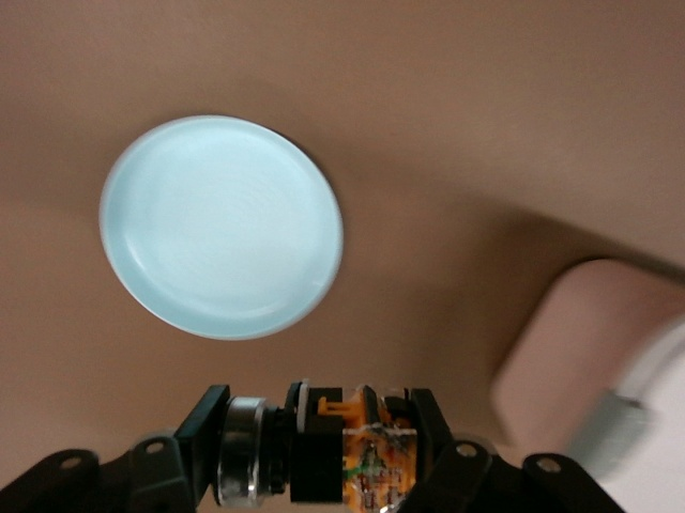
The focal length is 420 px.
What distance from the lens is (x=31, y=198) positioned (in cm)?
32.1

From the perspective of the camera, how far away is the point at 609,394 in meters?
0.270

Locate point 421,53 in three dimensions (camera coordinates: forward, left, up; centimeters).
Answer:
(30.9, -5.6, 15.5)

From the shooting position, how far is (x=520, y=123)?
1.102ft

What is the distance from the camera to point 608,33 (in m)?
0.316

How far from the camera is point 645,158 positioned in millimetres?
358

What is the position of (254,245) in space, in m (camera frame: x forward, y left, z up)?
(0.349, 0.077, 0.013)

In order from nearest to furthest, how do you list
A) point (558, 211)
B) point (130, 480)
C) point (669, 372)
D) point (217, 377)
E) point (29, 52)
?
point (130, 480), point (669, 372), point (29, 52), point (558, 211), point (217, 377)

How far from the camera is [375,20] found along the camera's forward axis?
0.297 meters

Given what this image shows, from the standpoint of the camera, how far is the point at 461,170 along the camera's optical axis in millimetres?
346

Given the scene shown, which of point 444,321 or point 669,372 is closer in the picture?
point 669,372

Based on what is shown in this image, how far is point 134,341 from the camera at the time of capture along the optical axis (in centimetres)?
37.8

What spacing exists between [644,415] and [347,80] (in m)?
0.304

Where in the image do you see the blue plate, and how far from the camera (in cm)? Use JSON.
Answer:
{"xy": [221, 228], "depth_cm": 34.1}

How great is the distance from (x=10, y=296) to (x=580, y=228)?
505 mm

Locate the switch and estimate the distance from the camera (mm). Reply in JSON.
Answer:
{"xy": [339, 456], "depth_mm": 124}

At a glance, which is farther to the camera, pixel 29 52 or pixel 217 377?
pixel 217 377

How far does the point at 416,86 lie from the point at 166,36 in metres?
0.184

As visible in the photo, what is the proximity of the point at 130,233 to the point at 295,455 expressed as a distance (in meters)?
0.273
